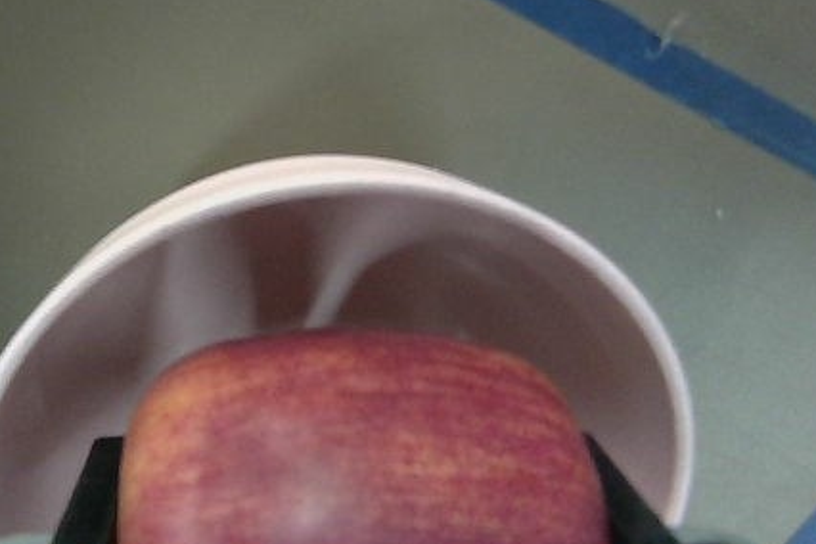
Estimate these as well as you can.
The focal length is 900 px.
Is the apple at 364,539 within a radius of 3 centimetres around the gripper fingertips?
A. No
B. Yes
A.
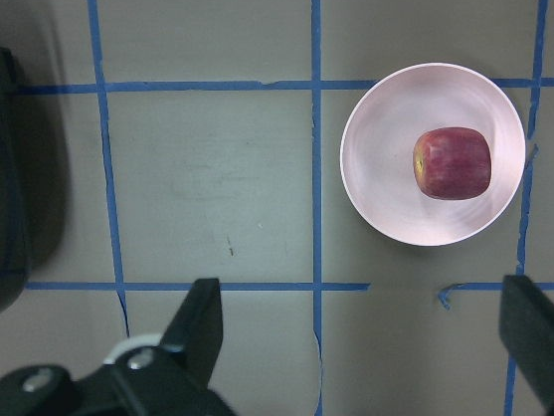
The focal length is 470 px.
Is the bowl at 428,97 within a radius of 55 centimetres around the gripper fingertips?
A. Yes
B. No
A.
